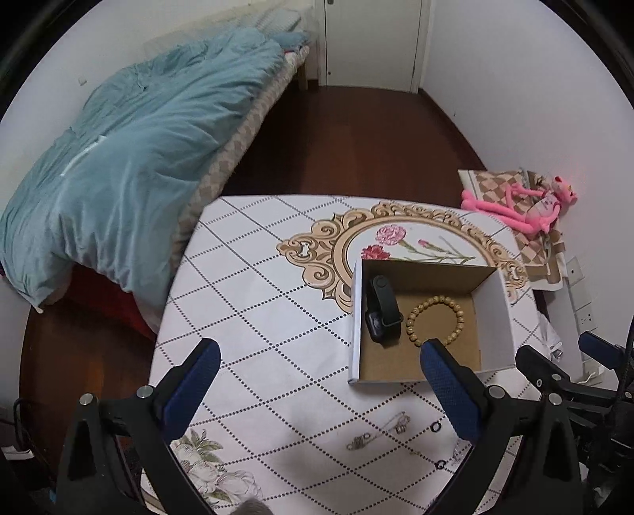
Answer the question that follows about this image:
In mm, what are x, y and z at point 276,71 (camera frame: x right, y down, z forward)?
(-176, -823, 756)

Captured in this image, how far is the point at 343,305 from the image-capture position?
0.296 meters

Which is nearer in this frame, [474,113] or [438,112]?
[474,113]

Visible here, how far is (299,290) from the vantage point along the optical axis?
308mm

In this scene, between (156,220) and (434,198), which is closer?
(156,220)

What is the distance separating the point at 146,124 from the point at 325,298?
43.8 centimetres

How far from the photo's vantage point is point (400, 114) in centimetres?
145.9

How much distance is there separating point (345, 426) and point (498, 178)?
0.995 m

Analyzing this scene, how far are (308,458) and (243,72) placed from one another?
0.899 metres

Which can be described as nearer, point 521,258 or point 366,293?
point 366,293

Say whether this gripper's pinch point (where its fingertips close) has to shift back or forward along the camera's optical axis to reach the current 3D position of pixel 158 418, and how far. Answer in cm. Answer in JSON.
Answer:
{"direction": "back", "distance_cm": 7.6}

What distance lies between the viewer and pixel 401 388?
242 mm

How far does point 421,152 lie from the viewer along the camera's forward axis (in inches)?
47.05

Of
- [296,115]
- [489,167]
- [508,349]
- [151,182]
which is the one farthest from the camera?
[296,115]

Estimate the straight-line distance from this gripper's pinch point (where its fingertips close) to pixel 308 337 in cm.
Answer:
15.4

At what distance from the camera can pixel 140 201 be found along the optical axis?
259mm

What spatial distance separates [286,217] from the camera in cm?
36.8

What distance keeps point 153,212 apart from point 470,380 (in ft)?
1.231

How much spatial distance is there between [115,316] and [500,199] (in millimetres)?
1265

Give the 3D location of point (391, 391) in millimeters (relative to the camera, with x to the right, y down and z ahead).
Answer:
(82, 138, 241)

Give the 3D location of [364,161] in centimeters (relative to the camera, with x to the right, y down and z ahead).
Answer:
(23.1, -54.5, 113.5)

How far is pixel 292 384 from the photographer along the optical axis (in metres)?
0.250

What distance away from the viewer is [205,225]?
368mm

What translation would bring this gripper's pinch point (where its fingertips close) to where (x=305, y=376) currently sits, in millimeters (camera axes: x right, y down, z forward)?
(-14, 85, 124)

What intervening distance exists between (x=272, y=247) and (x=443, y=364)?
0.290 metres

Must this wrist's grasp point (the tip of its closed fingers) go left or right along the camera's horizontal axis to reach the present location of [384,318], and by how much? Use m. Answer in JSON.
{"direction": "right", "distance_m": 0.067}

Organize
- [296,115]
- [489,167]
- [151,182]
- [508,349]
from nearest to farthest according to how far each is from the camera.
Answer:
1. [508,349]
2. [151,182]
3. [489,167]
4. [296,115]
